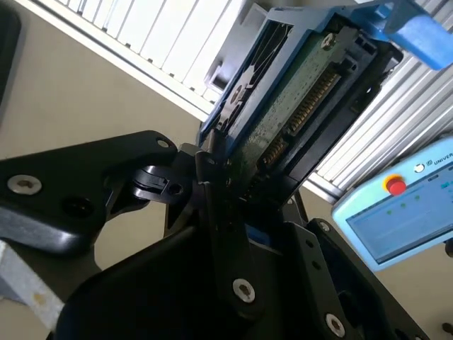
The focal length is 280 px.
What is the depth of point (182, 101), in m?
0.493
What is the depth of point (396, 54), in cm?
9.0
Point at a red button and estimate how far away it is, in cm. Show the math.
Position in the image: (395, 185)
Endpoints: (391, 179), (401, 194)
Apparent size = sqrt((401 - 391)^2 + (194 - 179)^2) = 18 px
Physical size ≈ 3.0 cm
Depth = focal length * physical size / apparent size = 280 * 3.0 / 18 = 46.7 cm
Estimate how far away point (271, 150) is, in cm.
11.1
